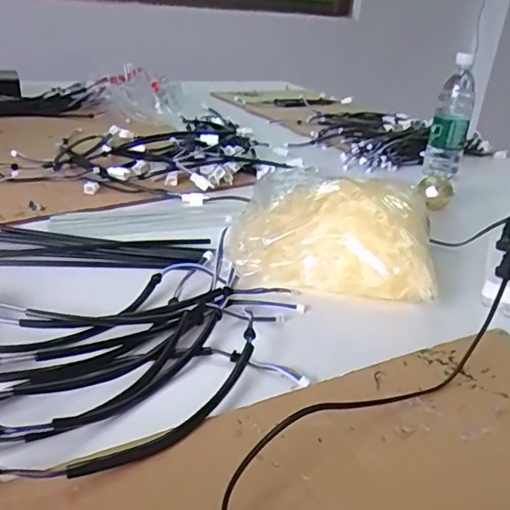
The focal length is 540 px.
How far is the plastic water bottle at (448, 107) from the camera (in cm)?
99.2
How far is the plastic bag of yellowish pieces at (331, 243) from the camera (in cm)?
64.5
